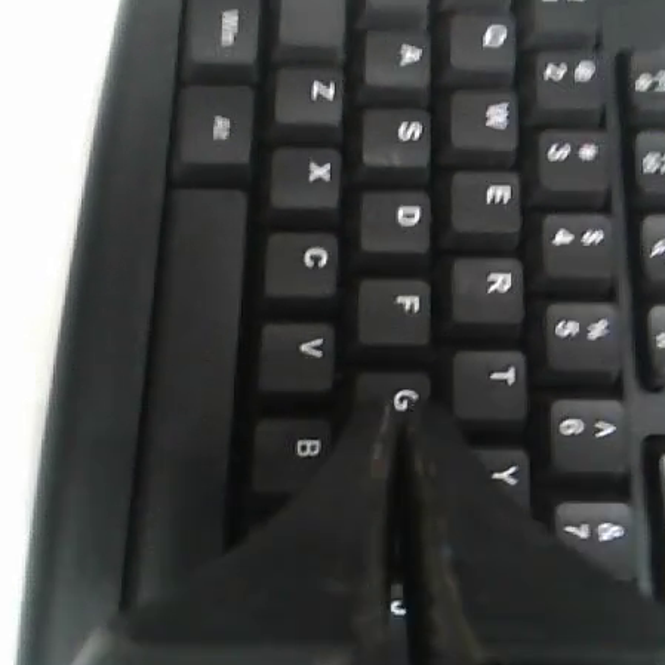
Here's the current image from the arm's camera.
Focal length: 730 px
<question>what's the in-plane offset to the keyboard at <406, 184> from the tool tip's line
(in centimetres) Roughly is fine. Format: JSON Use signs: + is right and up.</question>
<answer>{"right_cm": 0, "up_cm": 4}</answer>
<question>what's the in-plane offset to the key at <215, 116> from the tool tip's line
(in centimetres) Roughly is fine. Format: JSON Count right and up as positive.</question>
<answer>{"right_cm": -4, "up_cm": 5}</answer>
<question>Along the approach axis, how far is the key at <215, 116> ahead of the jaws? (in centimetres) Roughly is fine. Format: JSON</question>
<answer>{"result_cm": 6}</answer>
<question>how much further does the gripper need to advance to be level with the keyboard
(in centimetres) Roughly is fine. Format: JSON</question>
<answer>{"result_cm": 5}</answer>
